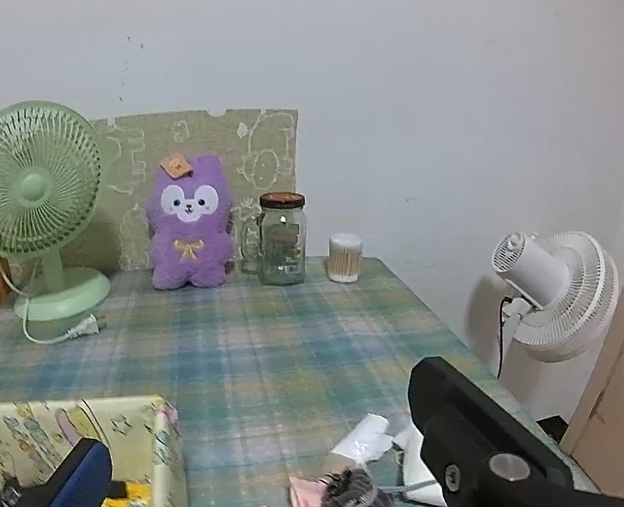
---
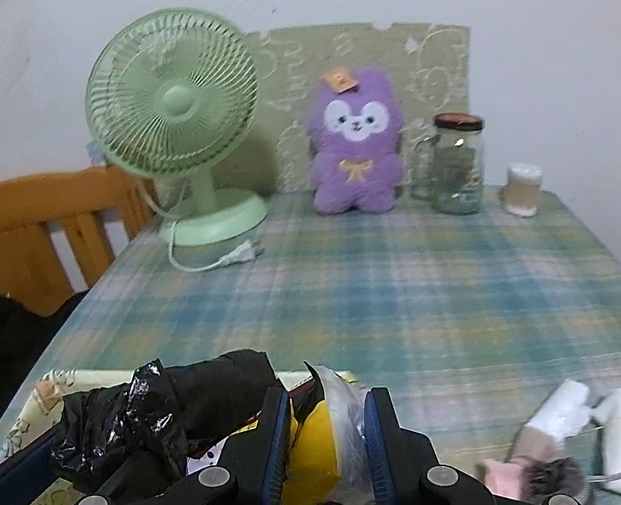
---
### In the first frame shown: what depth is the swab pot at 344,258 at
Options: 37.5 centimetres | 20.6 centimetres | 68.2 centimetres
68.2 centimetres

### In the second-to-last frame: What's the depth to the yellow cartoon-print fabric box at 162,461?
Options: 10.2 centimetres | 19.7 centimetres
19.7 centimetres

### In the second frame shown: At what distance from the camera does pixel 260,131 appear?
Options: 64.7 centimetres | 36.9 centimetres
64.7 centimetres

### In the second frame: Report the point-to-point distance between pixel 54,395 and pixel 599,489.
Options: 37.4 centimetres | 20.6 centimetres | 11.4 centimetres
37.4 centimetres

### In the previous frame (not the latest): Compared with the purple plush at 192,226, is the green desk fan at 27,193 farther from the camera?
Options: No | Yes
No

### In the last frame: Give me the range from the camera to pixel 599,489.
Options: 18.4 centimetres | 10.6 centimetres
18.4 centimetres

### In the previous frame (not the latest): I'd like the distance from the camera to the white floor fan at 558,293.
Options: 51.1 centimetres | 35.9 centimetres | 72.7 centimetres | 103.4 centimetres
72.7 centimetres

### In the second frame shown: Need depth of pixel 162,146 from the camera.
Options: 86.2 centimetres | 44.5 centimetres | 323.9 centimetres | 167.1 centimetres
44.5 centimetres

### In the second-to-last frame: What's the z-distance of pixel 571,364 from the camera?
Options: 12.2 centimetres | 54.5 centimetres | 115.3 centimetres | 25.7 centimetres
115.3 centimetres

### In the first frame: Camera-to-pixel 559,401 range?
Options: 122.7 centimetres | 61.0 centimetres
122.7 centimetres

